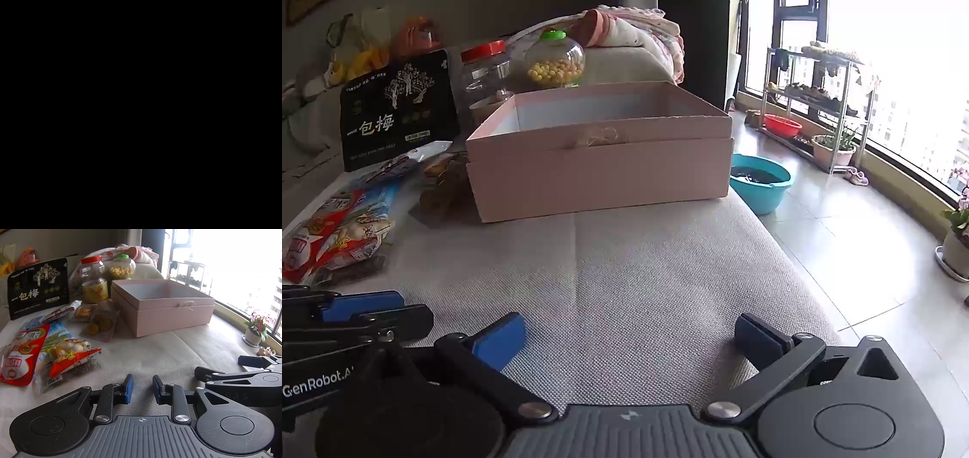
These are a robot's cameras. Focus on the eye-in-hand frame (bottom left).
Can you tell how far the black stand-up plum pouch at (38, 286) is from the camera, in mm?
About 318 mm.
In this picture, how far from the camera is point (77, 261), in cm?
It's 80.1 cm away.
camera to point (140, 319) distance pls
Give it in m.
Roughly 0.225 m.
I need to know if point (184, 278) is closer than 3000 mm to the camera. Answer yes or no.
Yes
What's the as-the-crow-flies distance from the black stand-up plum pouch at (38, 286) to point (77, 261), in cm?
Around 66.7 cm, point to point.
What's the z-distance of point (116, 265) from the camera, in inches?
Point (116, 265) sits about 14.9 in away.
